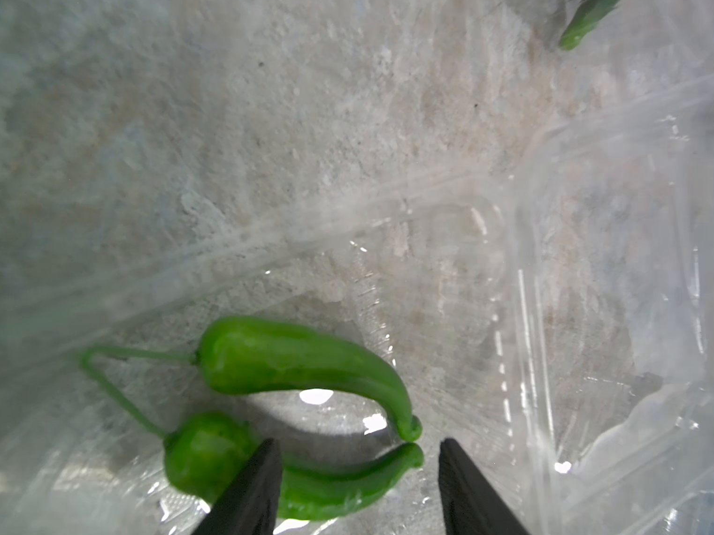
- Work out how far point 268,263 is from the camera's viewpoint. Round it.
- 11 centimetres.
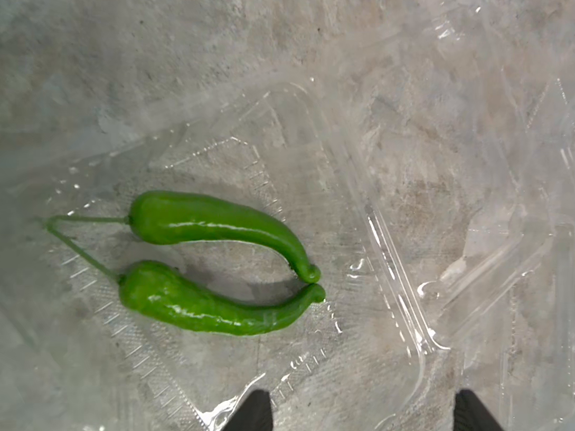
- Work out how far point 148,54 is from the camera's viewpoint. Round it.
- 18 centimetres.
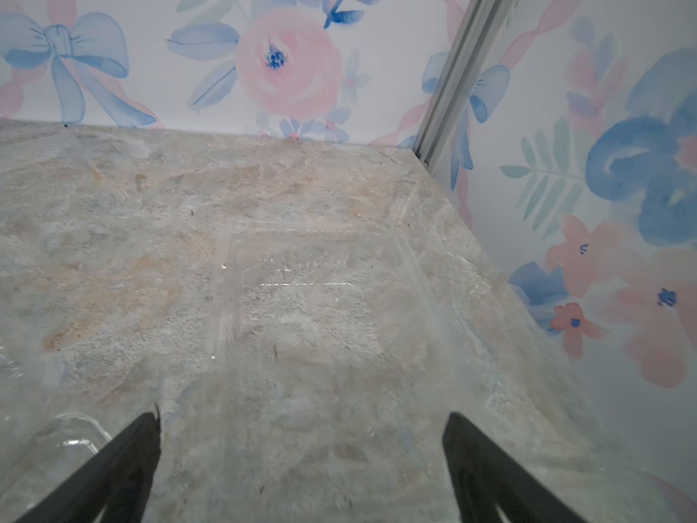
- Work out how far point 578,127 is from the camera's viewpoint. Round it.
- 31 centimetres.
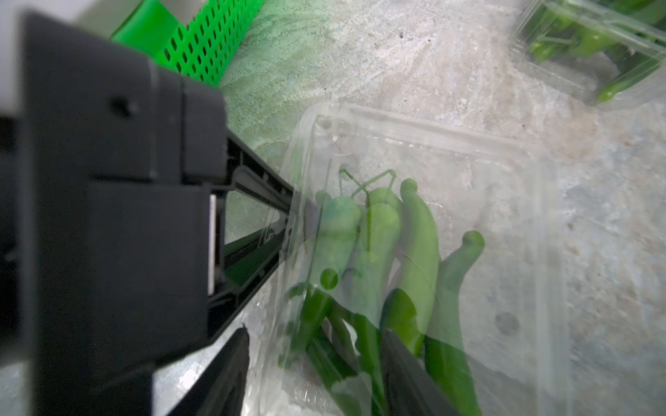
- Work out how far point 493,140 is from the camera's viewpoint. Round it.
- 20 centimetres.
